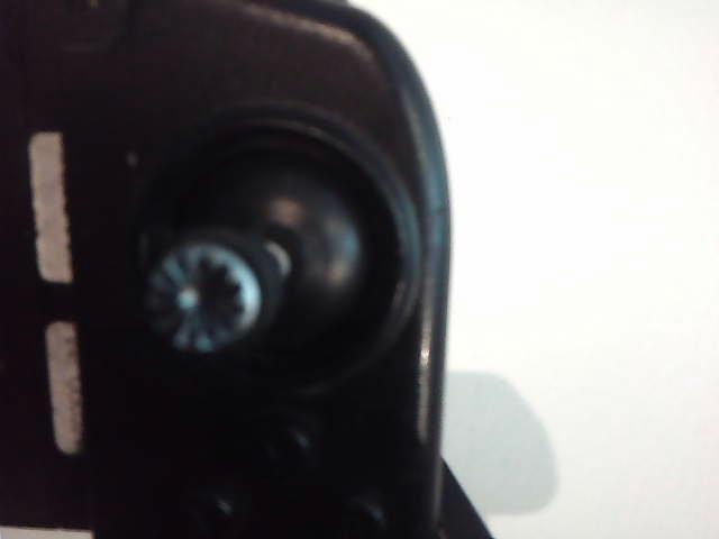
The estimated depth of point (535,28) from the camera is 0.09m.
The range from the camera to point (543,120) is 0.09m.
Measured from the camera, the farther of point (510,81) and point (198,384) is point (510,81).
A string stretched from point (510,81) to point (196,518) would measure 0.08m.
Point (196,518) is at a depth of 0.06m.
